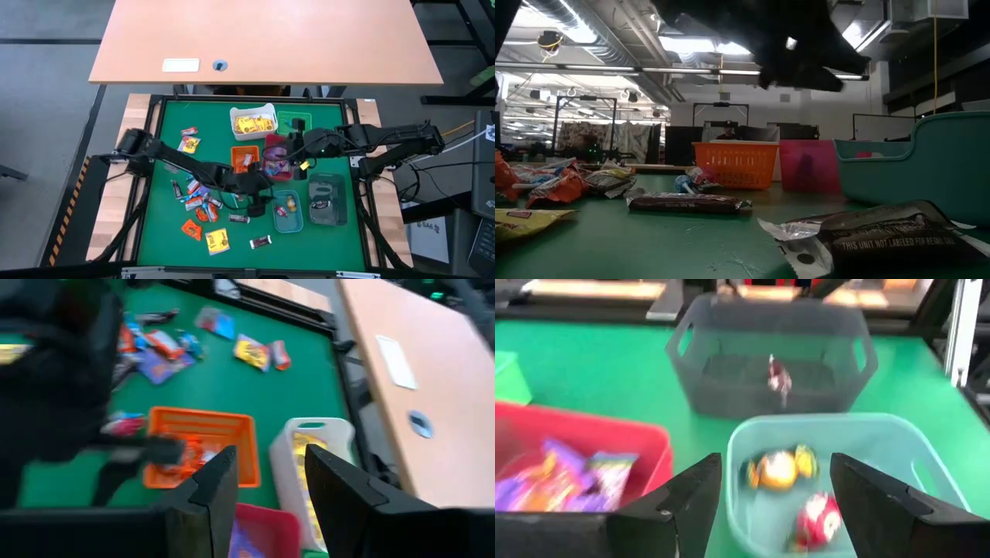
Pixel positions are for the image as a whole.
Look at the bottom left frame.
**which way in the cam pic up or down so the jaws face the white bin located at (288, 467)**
Down

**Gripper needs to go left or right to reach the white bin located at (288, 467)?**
Right

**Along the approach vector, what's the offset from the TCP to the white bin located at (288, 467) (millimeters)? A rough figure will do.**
Around 235 mm

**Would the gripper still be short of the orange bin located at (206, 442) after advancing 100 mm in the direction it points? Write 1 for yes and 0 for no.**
1

